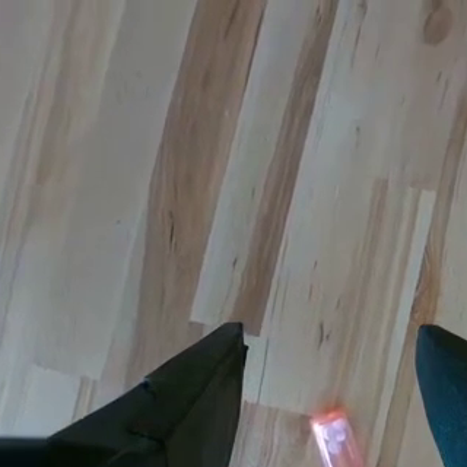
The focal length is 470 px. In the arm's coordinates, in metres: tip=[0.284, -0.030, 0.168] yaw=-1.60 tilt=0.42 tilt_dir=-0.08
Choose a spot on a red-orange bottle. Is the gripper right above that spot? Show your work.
Red-orange bottle: at (343, 466)
Spot straight below the gripper: (307, 318)
Error right in the image ≈ 0.022 m
Error up in the image ≈ -0.090 m
Image right, in the arm's axes = (cos(yaw), sin(yaw)) = (cos(-1.60), sin(-1.60)) = (-0.029, -1.000)
Image up, in the arm's axes = (-sin(yaw), cos(yaw)) = (1.000, -0.029)
Move = error right × image right + error up × image up = 0.022 × (-0.029, -1.000) + (-0.090) × (1.000, -0.029) = (-0.091, -0.019) m
Goal = tip + move = (0.284, -0.030) + (-0.091, -0.019) = (0.193, -0.049) m
Length of the move = √((-0.091)² + (-0.019)²) = 0.093 m
Lined up (within 0.02 m)? 0.093 ≥ 0.02, so no
